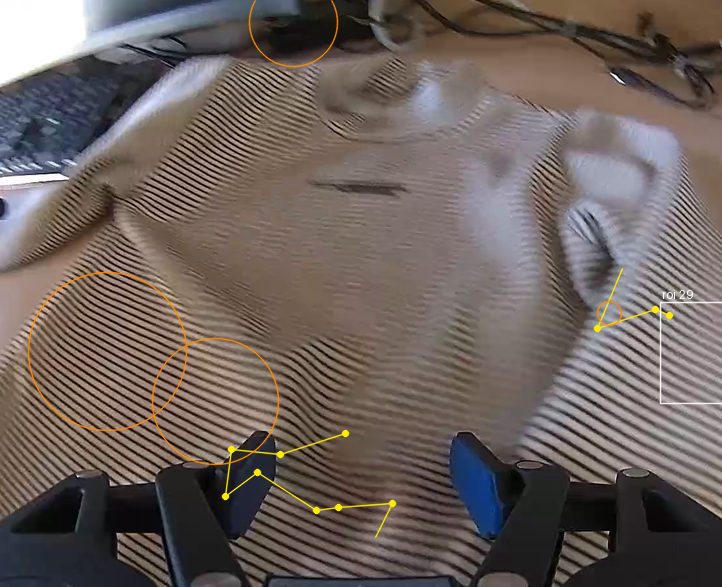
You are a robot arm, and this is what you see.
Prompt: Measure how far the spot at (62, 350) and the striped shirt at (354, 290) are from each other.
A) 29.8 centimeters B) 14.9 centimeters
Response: B

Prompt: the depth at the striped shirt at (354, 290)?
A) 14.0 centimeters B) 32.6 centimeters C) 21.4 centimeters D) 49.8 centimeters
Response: C

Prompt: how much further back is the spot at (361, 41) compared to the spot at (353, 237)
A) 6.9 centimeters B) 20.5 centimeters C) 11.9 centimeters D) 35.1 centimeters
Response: B

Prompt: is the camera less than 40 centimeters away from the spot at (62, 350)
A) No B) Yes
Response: B

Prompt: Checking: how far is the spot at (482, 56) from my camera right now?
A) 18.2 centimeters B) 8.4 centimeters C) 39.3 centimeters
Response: C

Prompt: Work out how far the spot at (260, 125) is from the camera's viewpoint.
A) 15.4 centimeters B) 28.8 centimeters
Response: B

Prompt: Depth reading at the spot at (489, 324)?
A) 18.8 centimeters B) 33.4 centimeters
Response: A

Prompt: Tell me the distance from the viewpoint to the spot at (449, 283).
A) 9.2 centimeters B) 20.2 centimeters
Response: B

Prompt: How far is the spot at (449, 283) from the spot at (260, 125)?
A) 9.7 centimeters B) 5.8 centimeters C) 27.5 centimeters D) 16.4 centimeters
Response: D

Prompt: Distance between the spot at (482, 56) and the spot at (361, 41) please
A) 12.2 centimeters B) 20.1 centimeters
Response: A

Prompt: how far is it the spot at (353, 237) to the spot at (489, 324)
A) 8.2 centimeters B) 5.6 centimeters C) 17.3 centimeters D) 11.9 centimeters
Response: A

